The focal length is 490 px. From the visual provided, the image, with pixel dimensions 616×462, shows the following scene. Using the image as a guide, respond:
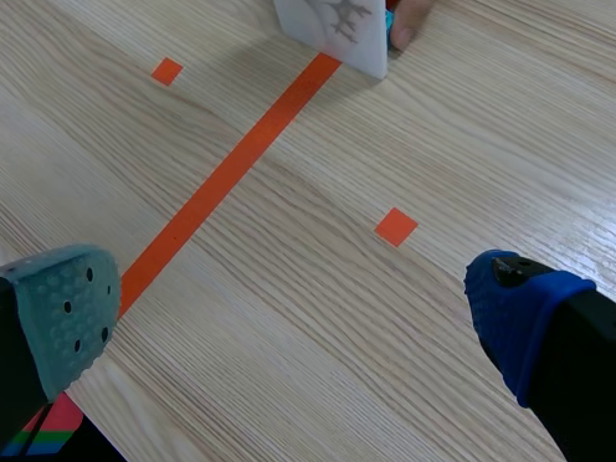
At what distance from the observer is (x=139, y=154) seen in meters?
0.364

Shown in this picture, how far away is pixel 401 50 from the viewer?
0.345m

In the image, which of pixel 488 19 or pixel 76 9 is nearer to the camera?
pixel 488 19

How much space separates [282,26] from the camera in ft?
1.213

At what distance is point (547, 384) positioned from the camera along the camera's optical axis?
9.0 centimetres

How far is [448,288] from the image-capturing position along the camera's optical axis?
11.15 inches

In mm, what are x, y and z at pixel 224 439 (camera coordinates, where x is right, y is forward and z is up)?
(-49, 282, -122)

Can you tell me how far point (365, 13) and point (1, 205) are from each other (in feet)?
0.978

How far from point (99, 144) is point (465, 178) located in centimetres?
26.6

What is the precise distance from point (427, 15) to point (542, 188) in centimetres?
15.2

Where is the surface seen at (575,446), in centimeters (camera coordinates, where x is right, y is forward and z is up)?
(4.8, 8.2, -3.9)

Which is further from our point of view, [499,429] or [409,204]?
[409,204]

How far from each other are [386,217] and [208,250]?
0.119m

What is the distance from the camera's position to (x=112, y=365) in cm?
31.3

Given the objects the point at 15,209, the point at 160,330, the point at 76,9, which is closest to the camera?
the point at 160,330

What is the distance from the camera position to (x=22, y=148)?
39.1cm

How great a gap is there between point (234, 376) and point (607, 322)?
0.812 ft

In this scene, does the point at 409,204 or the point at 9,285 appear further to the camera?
the point at 409,204

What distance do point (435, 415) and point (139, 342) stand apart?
0.619ft

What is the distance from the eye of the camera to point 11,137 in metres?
0.397

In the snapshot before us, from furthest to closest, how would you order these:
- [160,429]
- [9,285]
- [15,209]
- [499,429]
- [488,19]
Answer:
1. [15,209]
2. [488,19]
3. [160,429]
4. [499,429]
5. [9,285]

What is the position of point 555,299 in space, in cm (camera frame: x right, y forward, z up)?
(4.5, 8.5, -1.3)

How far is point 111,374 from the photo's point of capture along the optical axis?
31.1 cm
